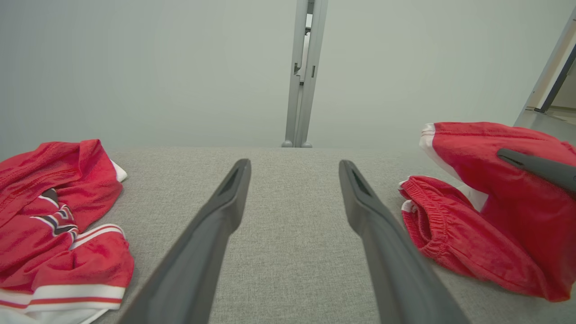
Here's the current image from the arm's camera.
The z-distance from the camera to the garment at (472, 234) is 222 mm.
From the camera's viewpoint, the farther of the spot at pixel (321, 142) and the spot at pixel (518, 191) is the spot at pixel (321, 142).
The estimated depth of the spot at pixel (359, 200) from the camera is 81 mm.
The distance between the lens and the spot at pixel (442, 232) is 225 mm.
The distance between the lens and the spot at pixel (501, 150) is 218 mm.
